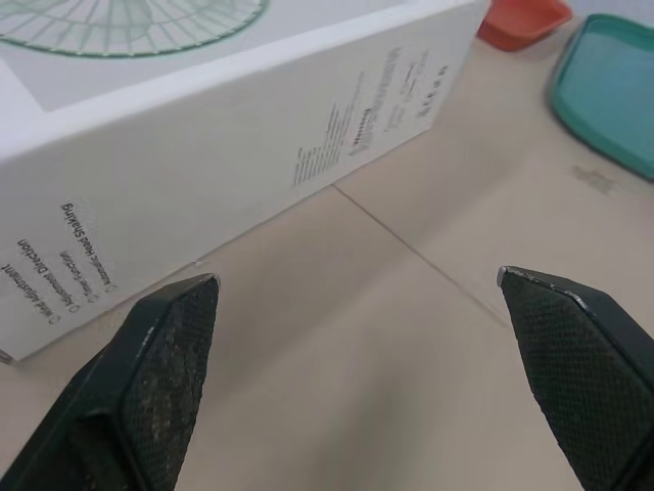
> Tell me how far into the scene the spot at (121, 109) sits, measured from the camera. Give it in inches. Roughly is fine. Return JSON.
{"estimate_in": 4}
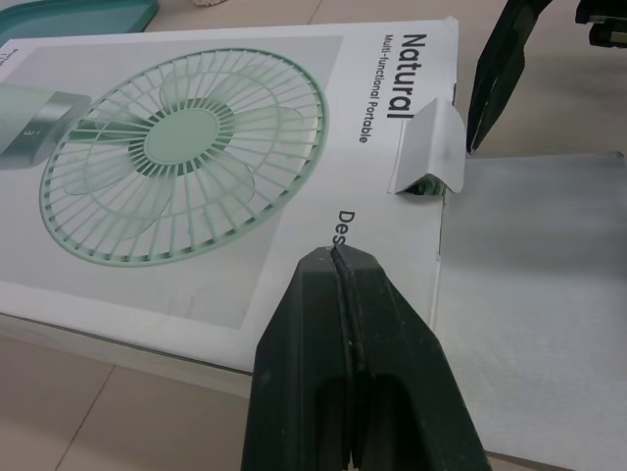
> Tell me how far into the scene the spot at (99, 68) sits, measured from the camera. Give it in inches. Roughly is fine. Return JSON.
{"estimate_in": 7}
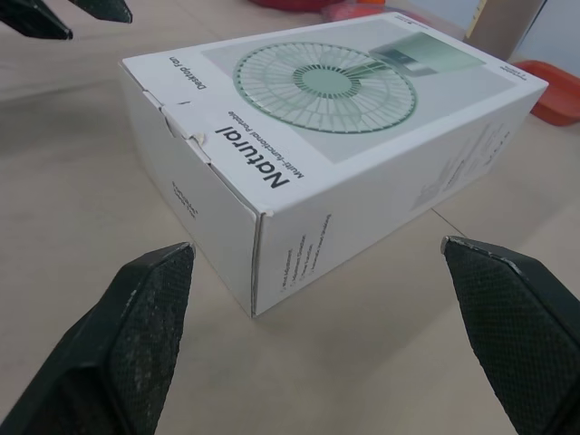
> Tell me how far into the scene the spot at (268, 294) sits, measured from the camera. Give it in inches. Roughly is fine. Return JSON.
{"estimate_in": 7}
